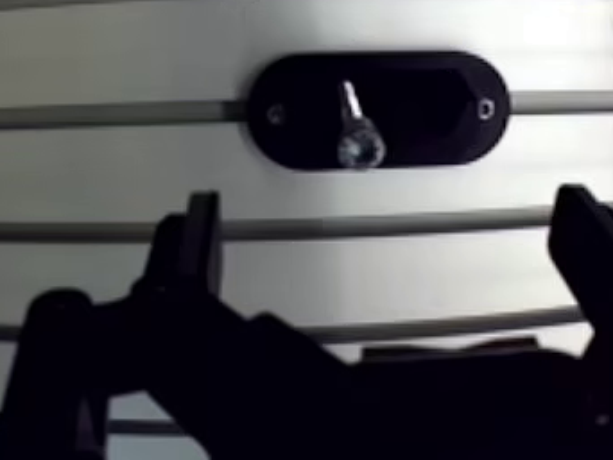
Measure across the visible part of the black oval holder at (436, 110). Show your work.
Real span ≈ 10.6 cm
Edge pixels: (243, 114), (510, 105)
Span in pixels = √((510 - 243)² + (114 - 105)²) = 267 px
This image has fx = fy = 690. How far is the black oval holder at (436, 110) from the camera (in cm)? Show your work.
Distance = focal length × real span / span in pixels = 690 × 10.6 / 267 = 27.4 cm
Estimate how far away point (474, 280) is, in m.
0.29
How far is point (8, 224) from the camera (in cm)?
28.6
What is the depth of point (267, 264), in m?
0.28
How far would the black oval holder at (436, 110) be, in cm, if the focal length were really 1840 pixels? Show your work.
Distance = focal length × real span / span in pixels = 1840 × 10.6 / 267 = 73.0 cm
